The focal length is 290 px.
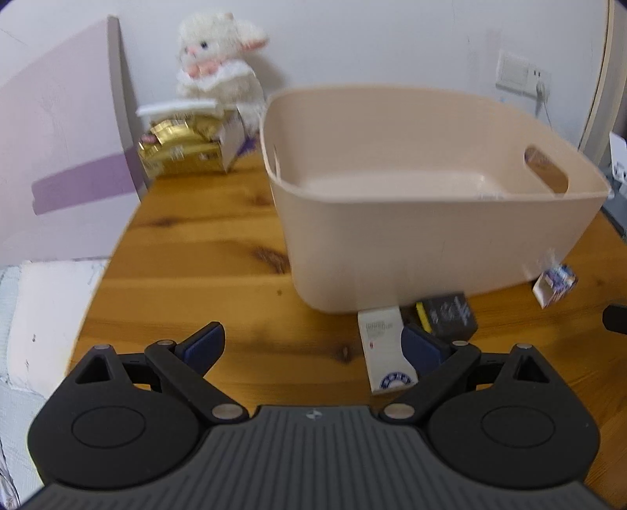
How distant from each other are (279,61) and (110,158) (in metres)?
0.37

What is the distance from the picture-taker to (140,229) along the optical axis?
30.0cm

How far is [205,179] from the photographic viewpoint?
14.19 inches

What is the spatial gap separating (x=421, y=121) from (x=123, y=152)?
0.51m

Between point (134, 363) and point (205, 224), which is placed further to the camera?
point (205, 224)

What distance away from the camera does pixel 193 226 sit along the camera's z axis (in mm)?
298

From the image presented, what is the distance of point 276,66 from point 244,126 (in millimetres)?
166

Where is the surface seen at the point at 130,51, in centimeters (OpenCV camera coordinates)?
(-36.1, -40.0, 38.0)

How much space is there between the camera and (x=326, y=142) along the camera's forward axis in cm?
29.8

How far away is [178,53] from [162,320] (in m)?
0.40

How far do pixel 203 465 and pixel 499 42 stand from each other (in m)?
0.73

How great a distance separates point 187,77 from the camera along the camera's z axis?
36.2 cm

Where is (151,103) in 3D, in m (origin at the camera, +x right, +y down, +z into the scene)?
(-0.337, -0.313, 0.475)

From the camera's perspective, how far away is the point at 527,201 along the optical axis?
0.13 meters

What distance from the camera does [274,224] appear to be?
292 mm

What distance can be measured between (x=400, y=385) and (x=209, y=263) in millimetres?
193

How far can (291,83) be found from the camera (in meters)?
0.49

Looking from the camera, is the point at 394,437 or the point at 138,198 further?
the point at 138,198

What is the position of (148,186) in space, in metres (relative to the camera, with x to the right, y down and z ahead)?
(-0.356, -0.147, 0.543)

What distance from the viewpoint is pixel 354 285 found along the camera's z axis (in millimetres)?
177

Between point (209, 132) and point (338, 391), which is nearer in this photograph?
point (338, 391)

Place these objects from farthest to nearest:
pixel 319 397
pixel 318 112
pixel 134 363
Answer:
1. pixel 318 112
2. pixel 319 397
3. pixel 134 363

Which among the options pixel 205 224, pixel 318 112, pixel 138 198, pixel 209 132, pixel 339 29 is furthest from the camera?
pixel 138 198
